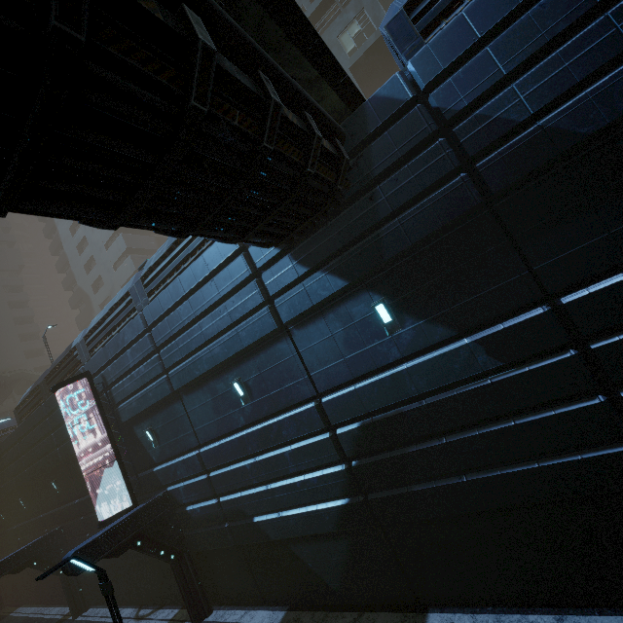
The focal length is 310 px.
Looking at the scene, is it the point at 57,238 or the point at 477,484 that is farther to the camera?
the point at 57,238

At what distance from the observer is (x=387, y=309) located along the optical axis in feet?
25.3

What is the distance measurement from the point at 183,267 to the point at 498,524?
1202 centimetres

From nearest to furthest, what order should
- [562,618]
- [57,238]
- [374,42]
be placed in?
[562,618], [374,42], [57,238]

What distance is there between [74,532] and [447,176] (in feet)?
84.1

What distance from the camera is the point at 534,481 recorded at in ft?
21.1

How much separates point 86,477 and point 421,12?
2397 cm

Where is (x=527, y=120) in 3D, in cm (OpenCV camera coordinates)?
(411, -365, 594)

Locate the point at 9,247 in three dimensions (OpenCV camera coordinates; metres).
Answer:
(-55.43, -11.69, 57.12)

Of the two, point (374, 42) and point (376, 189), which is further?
point (374, 42)

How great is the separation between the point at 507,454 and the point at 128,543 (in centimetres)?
1309

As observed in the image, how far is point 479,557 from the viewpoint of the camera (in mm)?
7344

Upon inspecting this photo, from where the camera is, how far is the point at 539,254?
6.20 metres

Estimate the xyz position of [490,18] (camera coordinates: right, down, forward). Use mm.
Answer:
(3459, -5683, 6031)

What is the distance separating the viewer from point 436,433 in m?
7.39

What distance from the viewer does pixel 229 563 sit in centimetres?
1185

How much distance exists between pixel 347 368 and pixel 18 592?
36.4 meters

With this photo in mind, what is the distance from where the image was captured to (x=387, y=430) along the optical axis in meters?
7.93

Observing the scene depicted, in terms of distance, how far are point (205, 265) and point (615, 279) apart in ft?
33.9

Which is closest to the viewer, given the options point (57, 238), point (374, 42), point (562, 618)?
point (562, 618)

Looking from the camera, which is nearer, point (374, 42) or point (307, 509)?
point (307, 509)

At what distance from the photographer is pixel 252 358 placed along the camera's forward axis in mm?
10219

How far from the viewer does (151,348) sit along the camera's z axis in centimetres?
1256
